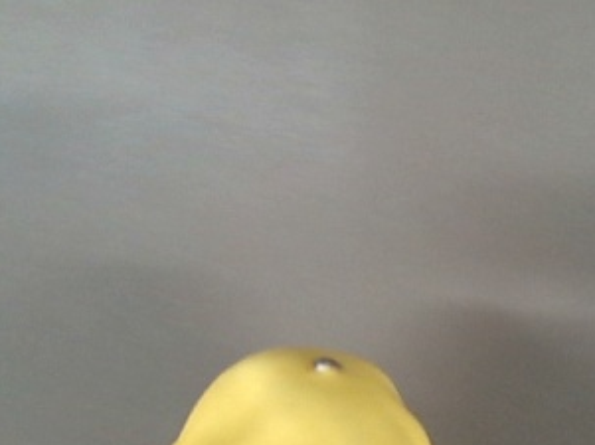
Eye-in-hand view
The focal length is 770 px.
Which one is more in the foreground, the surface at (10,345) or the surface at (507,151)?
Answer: the surface at (507,151)
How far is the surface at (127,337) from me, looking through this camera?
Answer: roughly 26.0 centimetres
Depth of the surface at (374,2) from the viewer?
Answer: roughly 23.3 centimetres
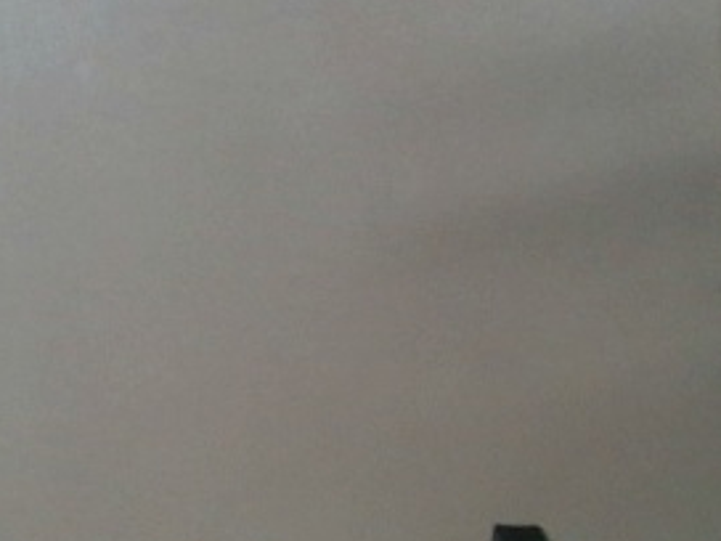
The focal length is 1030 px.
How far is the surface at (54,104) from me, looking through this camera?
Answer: roughly 58.9 centimetres
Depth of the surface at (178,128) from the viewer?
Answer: roughly 59.8 centimetres
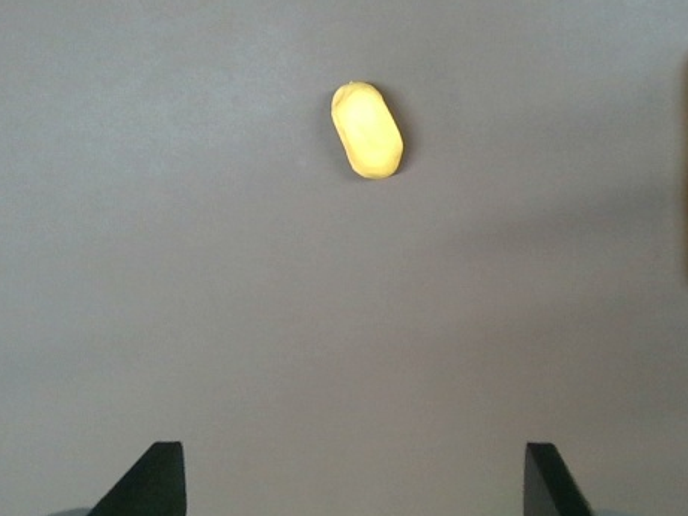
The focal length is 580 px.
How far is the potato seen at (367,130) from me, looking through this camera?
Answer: roughly 52.8 centimetres
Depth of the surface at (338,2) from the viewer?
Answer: roughly 54.6 centimetres
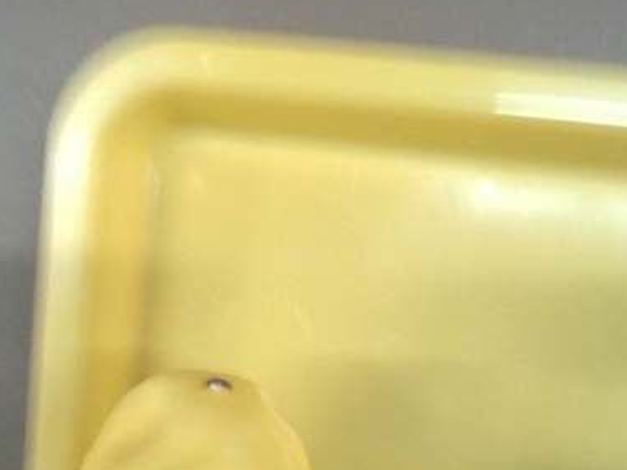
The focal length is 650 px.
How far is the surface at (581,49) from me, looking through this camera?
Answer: roughly 22.5 centimetres
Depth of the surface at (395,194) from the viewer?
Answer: roughly 22.9 centimetres
